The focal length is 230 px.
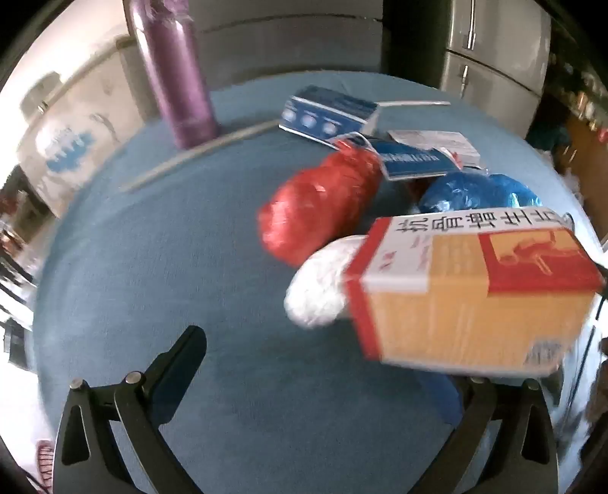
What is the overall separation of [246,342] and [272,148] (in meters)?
0.18

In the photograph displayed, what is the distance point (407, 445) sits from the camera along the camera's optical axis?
77 mm

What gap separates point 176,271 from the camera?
0.445ft

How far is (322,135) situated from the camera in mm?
207

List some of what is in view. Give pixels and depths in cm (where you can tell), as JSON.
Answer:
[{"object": "long white stick", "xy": [197, 152], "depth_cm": 21.7}, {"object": "white paper wad", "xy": [323, 285], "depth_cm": 8.2}, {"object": "crumpled red bag", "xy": [319, 205], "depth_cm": 11.5}, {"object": "yellow-and-red box", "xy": [471, 296]}, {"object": "crumpled blue bag", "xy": [475, 190]}, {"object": "round blue-clothed table", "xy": [152, 235], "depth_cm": 15.4}]

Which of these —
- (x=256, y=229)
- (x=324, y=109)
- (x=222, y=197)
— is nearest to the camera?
(x=256, y=229)

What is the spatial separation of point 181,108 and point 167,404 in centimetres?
28.3

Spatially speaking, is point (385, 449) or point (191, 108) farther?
point (191, 108)

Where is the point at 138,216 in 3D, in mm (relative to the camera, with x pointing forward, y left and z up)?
(169, 149, 40)

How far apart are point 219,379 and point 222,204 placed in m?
0.12

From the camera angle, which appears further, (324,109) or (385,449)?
(324,109)

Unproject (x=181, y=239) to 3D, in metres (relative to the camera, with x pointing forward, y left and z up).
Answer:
(0.150, 0.086, 0.015)

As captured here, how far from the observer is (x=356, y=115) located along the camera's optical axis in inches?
7.23

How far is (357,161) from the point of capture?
122 mm

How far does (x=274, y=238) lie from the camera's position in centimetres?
11.9

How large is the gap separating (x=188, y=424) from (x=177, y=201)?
6.57 inches

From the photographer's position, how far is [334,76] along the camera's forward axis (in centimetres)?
38.4

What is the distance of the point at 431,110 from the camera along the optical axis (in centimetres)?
27.4
